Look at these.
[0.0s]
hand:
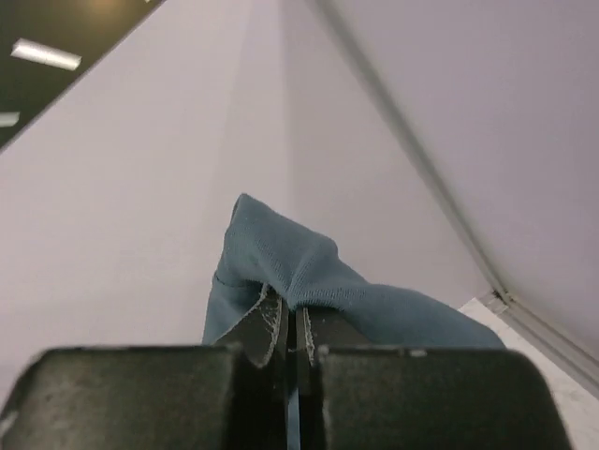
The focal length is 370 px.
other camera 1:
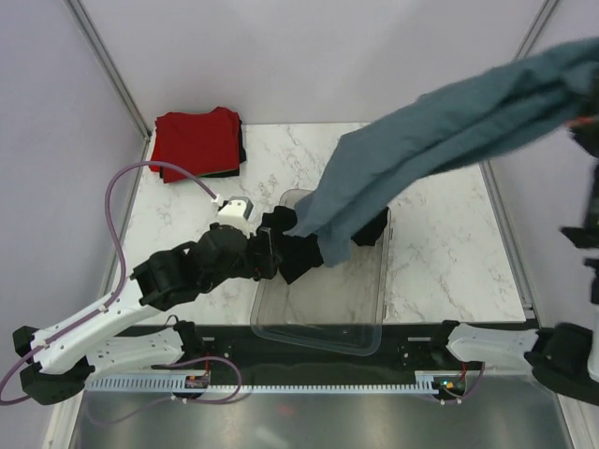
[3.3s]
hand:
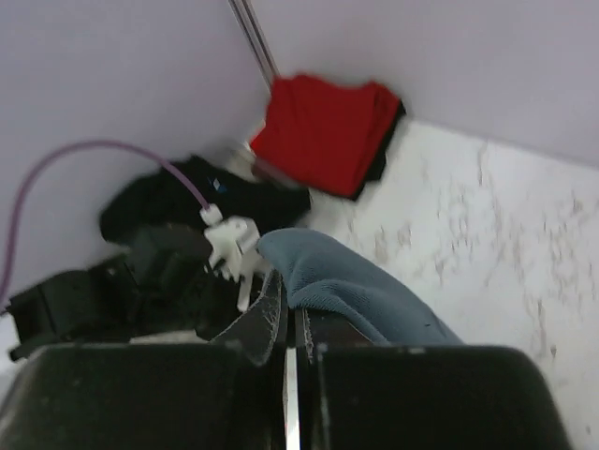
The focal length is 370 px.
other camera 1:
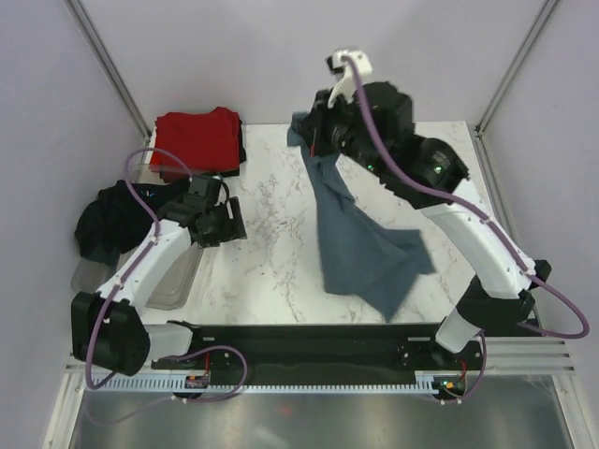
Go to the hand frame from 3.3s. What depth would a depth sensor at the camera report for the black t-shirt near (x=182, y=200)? Its depth is about 72.3 centimetres.
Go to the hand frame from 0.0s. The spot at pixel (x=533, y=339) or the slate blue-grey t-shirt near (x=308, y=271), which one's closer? The slate blue-grey t-shirt near (x=308, y=271), it seems.
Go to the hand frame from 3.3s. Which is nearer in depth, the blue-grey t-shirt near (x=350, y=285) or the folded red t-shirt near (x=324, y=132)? the blue-grey t-shirt
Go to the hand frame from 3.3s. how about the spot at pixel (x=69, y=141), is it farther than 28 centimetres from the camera Yes
